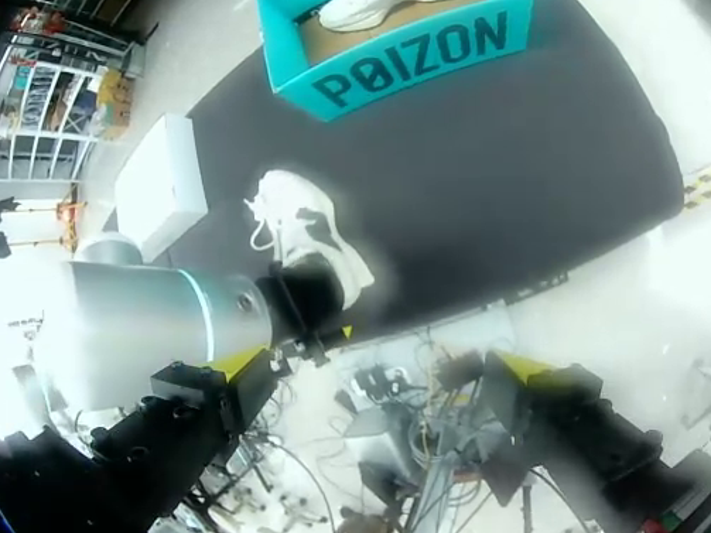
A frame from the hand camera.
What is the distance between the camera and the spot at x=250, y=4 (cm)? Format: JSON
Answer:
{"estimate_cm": 146.3}
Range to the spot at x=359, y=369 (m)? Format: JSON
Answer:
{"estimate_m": 1.284}
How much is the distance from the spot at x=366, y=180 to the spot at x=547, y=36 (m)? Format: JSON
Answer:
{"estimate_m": 0.441}
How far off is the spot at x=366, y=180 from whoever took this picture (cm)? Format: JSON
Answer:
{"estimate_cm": 49.8}
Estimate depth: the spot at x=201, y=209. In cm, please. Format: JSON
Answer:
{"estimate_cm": 64.9}
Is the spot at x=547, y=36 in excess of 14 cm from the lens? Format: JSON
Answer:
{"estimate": true}
